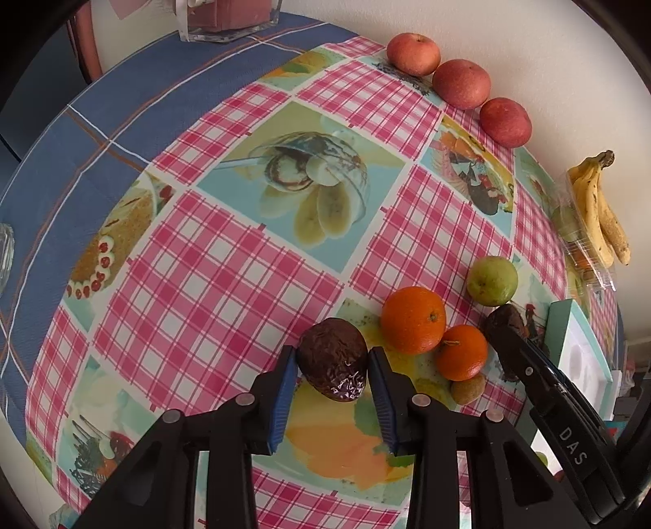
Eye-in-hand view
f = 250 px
Find the depth of the point at (464,168).
a: 27.9 cm
b: 19.6 cm
Answer: b
From the point at (199,325), how far is the point at (507,356)?
a: 19.0 cm
b: 31.4 cm
c: 11.6 cm
Answer: a
Along the viewing direction, how far away is the point at (507,356)?
a: 12.9 cm
b: 25.8 cm
Answer: a
How much is the distance from the point at (464,168) to the point at (318,293)?
a: 34.8 cm
b: 18.6 cm
c: 9.9 cm
Answer: b
So how far is the point at (458,254) from the point at (358,92)?
a: 17.9 cm
b: 8.9 cm
c: 35.9 cm
Answer: a
Which is nearest the camera out of the point at (458,254) and the point at (301,471)?
a: the point at (458,254)
b: the point at (301,471)
Answer: b
How far is the point at (199,325) from me, looking through this camera?
a: 30.8 cm
b: 19.6 cm
c: 12.5 cm
Answer: c
